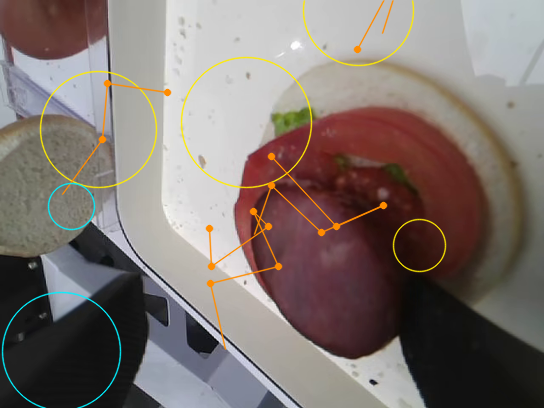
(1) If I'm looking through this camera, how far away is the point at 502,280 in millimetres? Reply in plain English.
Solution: The depth of the point at 502,280 is 132 millimetres.
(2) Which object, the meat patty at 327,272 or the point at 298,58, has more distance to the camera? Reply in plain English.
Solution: Between the meat patty at 327,272 and the point at 298,58, the more distant from the lens is the point at 298,58.
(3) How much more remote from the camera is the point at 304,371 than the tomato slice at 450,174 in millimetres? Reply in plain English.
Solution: Compared with the tomato slice at 450,174, the point at 304,371 is farther from the lens by 91 millimetres.
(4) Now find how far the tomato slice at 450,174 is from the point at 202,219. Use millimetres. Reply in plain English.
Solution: The 3D distance between the point at 202,219 and the tomato slice at 450,174 comes to 150 millimetres.
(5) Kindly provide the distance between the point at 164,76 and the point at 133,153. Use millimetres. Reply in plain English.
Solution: The point at 164,76 and the point at 133,153 are 45 millimetres apart.
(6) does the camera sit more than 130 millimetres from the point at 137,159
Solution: yes
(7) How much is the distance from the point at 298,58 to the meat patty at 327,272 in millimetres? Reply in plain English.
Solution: The vector from the point at 298,58 to the meat patty at 327,272 has a length of 79 millimetres.
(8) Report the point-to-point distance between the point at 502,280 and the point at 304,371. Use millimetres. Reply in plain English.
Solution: The point at 304,371 lies at a distance from the point at 502,280 of about 107 millimetres.
